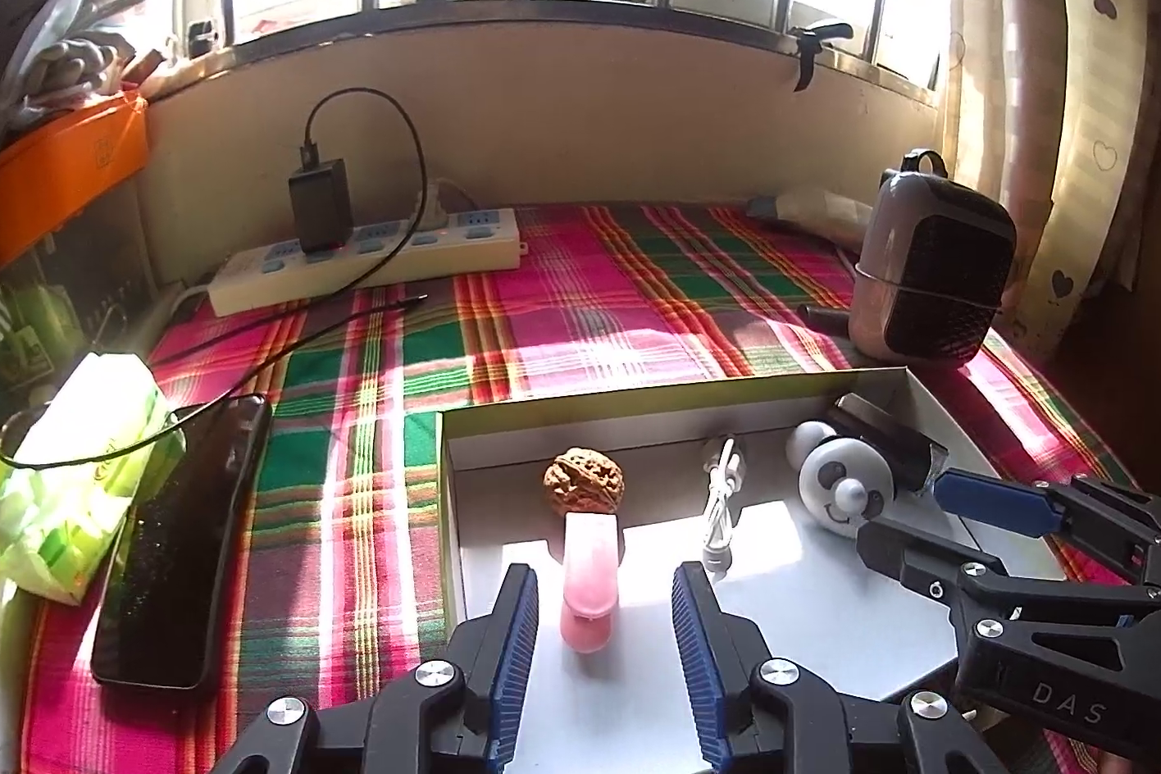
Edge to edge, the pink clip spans 17 mm.
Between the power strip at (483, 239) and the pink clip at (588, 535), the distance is 259 mm.
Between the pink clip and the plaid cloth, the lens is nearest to the pink clip.
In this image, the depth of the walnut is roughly 185 mm.
